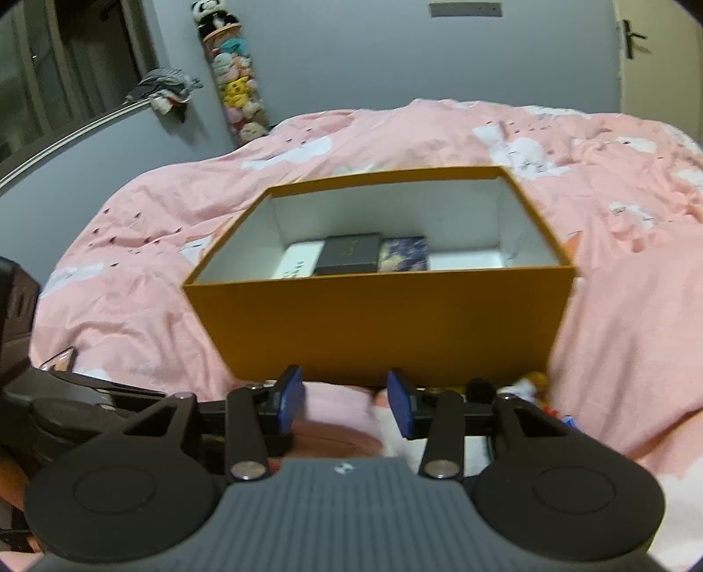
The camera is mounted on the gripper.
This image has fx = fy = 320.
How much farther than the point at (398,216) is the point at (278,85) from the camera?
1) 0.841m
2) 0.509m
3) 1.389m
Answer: 3
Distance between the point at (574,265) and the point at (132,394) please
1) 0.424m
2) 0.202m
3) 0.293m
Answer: 3
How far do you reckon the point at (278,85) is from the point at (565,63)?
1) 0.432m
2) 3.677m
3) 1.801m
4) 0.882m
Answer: 3
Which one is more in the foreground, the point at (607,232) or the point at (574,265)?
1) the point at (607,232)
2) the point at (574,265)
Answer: 2
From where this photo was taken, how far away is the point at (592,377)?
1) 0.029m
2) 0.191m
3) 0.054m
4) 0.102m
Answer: 2
